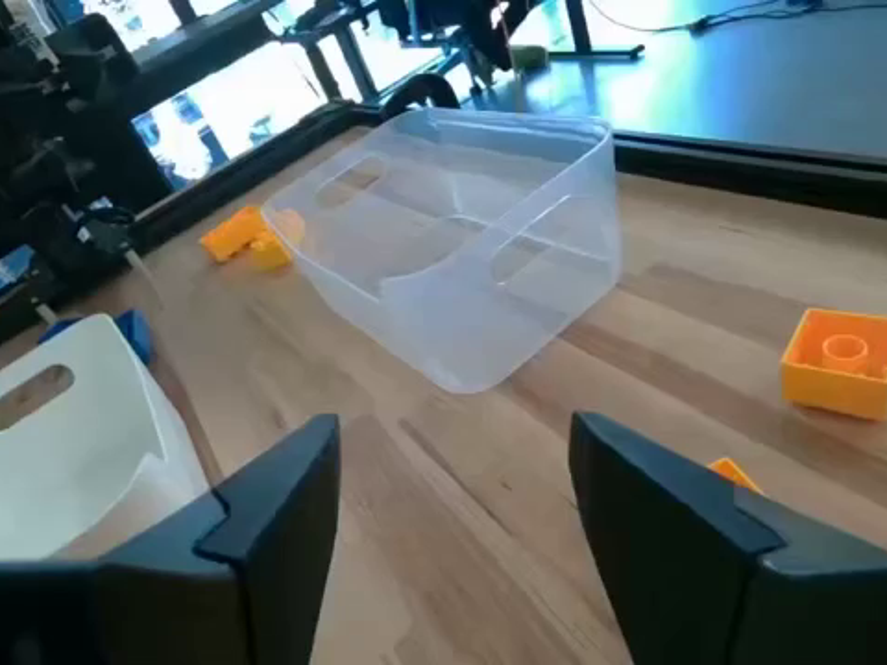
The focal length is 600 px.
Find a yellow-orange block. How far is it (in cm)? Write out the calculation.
Pixel: (847, 357)
Endpoints: (832, 411), (853, 313)
Size in pixels = √((853 − 832)² + (411 − 313)²) = 100 px
True size ≈ 3.7 cm
Depth = focal length × true size / size in pixels = 600 × 3.7 / 100 = 22.2 cm
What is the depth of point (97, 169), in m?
0.97
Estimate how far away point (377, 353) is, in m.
0.36
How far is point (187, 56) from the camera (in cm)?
102.3
